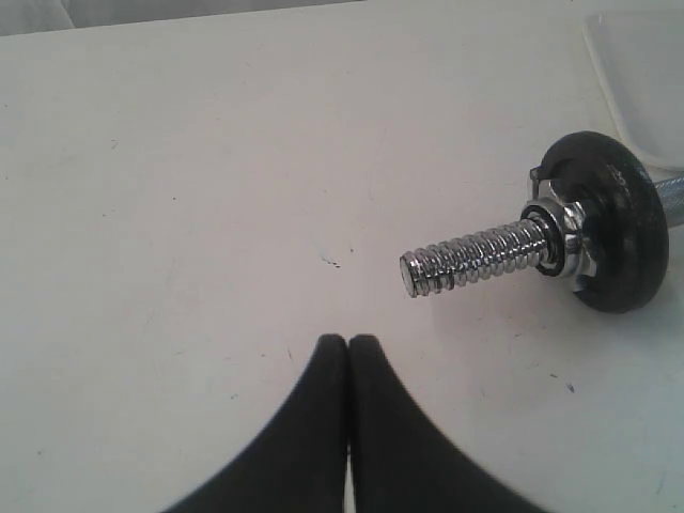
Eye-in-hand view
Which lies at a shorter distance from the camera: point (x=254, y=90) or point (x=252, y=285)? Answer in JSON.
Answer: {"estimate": "point (x=252, y=285)"}
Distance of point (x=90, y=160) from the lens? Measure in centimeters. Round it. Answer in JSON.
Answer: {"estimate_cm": 45}
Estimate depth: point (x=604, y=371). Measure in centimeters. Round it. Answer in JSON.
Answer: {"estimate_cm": 25}
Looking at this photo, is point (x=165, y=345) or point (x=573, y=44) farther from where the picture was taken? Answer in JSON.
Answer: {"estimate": "point (x=573, y=44)"}
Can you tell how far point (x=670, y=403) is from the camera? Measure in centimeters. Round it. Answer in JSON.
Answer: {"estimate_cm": 24}
